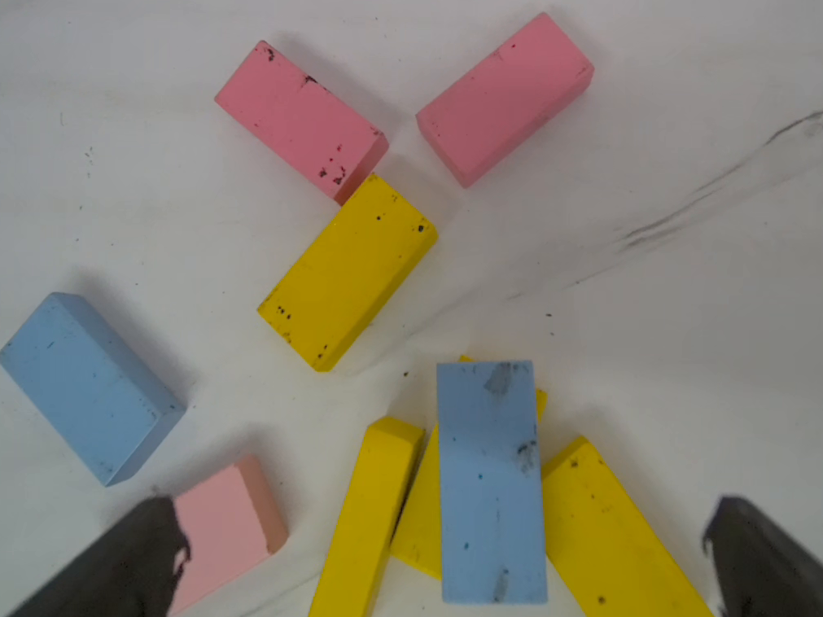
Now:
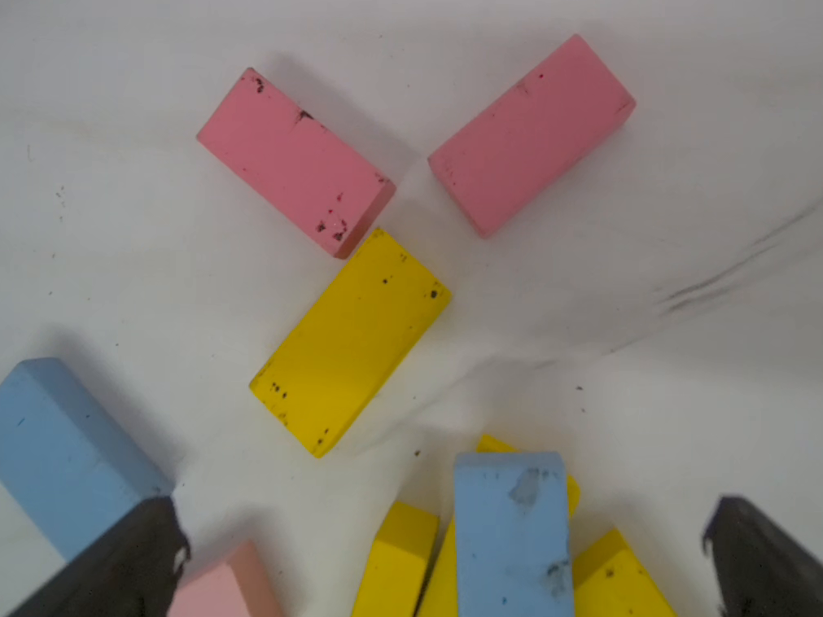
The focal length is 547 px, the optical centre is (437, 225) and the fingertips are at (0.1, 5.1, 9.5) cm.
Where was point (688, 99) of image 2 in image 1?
[640, 68]
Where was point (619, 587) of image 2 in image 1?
[582, 475]
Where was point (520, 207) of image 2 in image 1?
[497, 159]
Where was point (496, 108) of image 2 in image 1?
[475, 73]
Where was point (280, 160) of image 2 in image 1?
[288, 117]
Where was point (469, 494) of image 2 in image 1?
[450, 389]
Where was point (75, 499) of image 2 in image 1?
[99, 411]
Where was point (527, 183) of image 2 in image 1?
[501, 134]
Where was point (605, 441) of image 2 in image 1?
[571, 359]
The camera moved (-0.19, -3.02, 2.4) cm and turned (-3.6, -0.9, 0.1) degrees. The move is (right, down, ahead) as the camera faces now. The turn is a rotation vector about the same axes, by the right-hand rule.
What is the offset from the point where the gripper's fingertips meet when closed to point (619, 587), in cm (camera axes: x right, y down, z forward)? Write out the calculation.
Match in image 1: (582, 475)
Lens distortion: small
Without the rotation = (582, 475) rotated by (3.6, 0.9, -0.1) degrees = (588, 435)
Parallax in y = 435 − 587 = -152 px
Pixels from centre = 435 − 225 = 210 px
Depth = (focal length × move down − pixels from centre × move ahead) ÷ parallax = (547 × (-3.02) − 210 × 2.4) ÷ (-152) = (-1651.94 − 504) ÷ (-152) = -2155.94 ÷ (-152) = 14.2 cm
Right of the camera ≈ 4.7 cm
Down from the camera ≈ 8.8 cm
From the fingertips = (right, down, depth) − fingertips = (4.7, 8.8, 14.2) − (0.1, 5.1, 9.5) = (4.6, 3.7, 4.7) cm
Between the fingers? no
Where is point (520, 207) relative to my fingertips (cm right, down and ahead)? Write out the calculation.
Match in image 1: (497, 159)
Lens distortion: small
Without the rotation = (497, 159) rotated by (3.6, 0.9, -0.1) degrees = (506, 124)
Parallax in y = 124 − 207 = -83 px
Pixels from centre = 124 − 225 = -101 px
Depth = (focal length × move down − pixels from centre × move ahead) ÷ parallax = (547 × (-3.02) − (-101) × 2.4) ÷ (-83) = (-1651.94 − (-242.4)) ÷ (-83) = -1409.54 ÷ (-83) = 17.0 cm
Right of the camera = (x − centre x) × depth ÷ focal length = (520 − 437) × 17.0 ÷ 547 = 2.6 cm
Down from the camera = (y − centre y) × depth ÷ focal length = (207 − 225) × 17.0 ÷ 547 = -0.6 cm
From the fingertips = (right, down, depth) − fingertips = (2.6, -0.6, 17.0) − (0.1, 5.1, 9.5) = (2.5, -5.7, 7.5) cm
Between the fingers? no
